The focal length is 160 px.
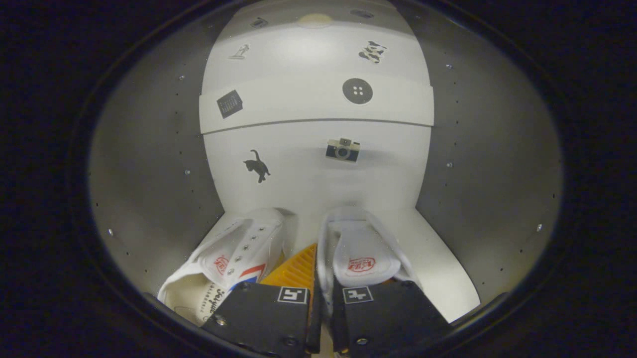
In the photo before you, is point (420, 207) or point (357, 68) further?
point (420, 207)

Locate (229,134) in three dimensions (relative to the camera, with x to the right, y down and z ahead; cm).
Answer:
(-13.4, -7.6, 19.2)

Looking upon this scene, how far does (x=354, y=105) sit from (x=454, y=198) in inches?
7.51

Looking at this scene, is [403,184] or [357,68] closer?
[357,68]

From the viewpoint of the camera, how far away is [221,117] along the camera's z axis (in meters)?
0.18

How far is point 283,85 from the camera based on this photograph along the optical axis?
0.551 feet

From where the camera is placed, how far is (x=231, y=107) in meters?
0.17

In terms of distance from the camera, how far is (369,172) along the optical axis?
0.719 feet

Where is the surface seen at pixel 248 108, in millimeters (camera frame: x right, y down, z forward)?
(-102, -113, 178)

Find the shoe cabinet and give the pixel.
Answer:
(150, 174)

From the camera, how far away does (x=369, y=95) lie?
0.571ft

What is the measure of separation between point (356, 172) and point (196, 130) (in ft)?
0.82

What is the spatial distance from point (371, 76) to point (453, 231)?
10.26 inches

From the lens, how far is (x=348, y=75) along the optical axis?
0.535ft

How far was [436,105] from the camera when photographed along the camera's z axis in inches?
6.30

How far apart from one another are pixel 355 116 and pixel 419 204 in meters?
0.20

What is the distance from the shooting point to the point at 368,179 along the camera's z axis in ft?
0.73

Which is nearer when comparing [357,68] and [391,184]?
[357,68]
